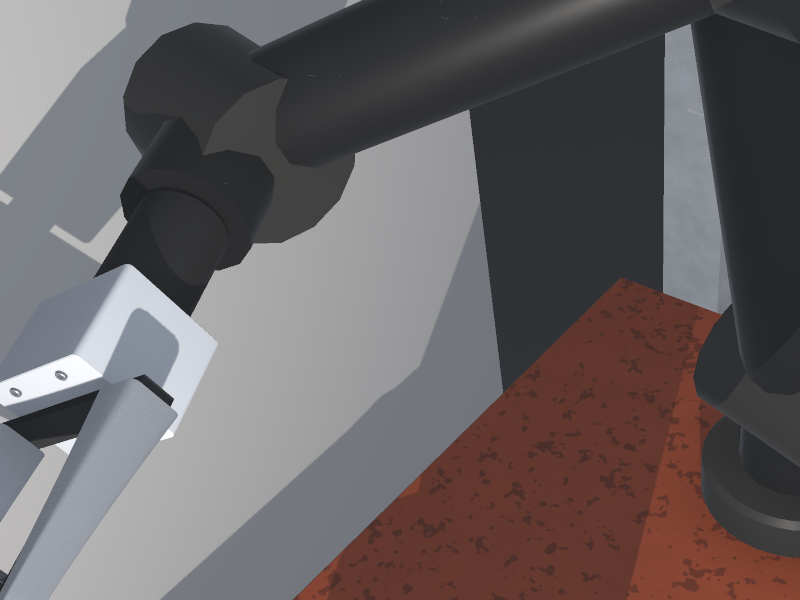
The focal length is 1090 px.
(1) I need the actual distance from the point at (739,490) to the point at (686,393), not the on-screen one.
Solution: About 13 cm
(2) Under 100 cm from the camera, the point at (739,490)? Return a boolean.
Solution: True
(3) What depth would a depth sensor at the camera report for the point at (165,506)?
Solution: About 84 cm
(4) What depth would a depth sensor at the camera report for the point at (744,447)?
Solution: About 70 cm
